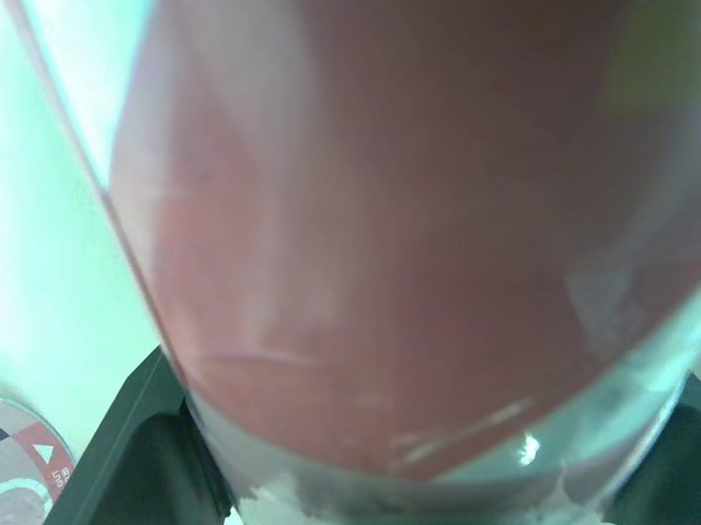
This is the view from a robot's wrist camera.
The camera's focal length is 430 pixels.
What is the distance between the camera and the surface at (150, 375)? 2.8 in
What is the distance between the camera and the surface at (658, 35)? 4.9 in
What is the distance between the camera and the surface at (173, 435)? 2.6 in
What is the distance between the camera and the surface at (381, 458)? 3.3 in
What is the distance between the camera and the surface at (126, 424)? 2.5 in
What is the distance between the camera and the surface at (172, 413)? 2.6 in
